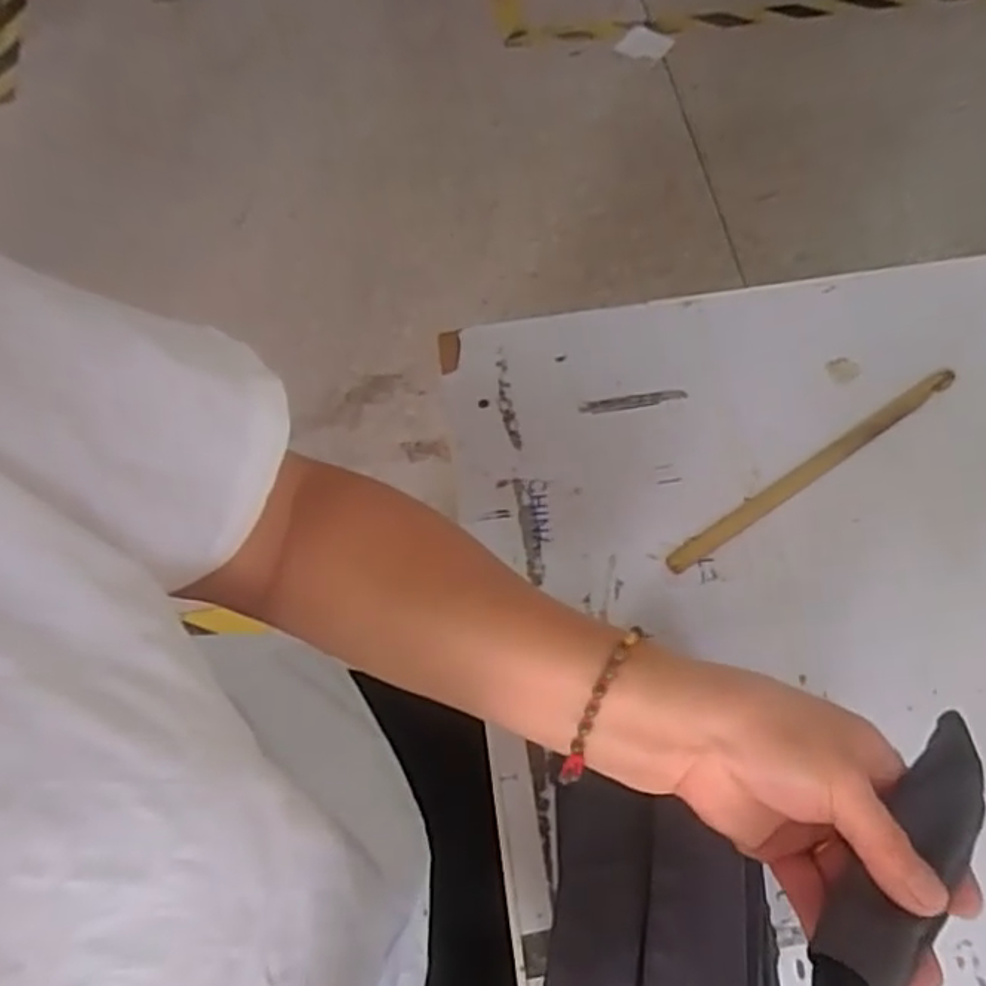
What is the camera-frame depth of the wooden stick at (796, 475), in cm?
60.5
